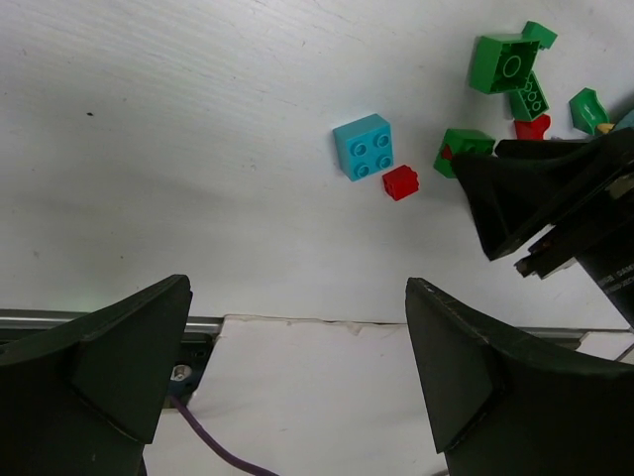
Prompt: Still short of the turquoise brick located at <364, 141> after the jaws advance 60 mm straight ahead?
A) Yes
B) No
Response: A) Yes

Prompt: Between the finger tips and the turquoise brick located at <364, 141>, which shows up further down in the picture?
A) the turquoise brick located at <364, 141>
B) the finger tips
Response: B) the finger tips

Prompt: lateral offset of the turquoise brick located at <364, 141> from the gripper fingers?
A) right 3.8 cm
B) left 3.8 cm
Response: A) right 3.8 cm

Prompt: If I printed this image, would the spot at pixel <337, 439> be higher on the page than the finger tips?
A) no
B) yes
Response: A) no

